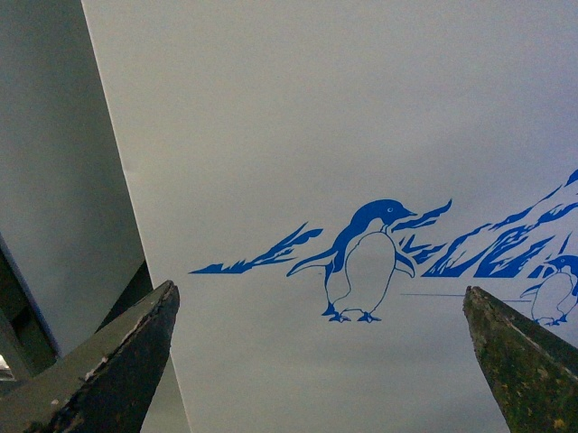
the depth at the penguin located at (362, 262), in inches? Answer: 11.6in
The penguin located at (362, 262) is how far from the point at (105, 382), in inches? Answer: 9.7in
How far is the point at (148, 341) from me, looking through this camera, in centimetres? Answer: 8.2cm
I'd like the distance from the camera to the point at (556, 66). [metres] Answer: 0.216m
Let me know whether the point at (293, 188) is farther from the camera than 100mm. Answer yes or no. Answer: Yes
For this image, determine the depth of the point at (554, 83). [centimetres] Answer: 22.1cm
